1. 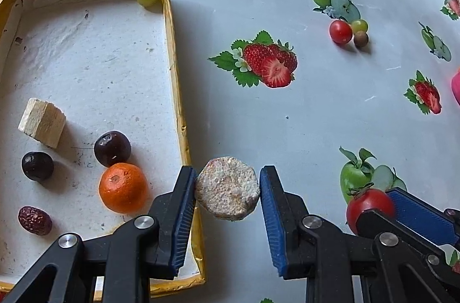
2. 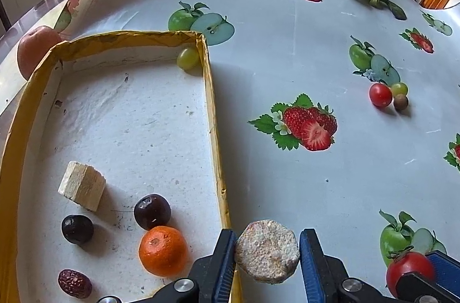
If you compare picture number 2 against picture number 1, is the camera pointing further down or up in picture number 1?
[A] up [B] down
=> B
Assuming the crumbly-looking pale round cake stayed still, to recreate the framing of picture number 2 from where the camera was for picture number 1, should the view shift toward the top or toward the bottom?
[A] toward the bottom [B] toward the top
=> B
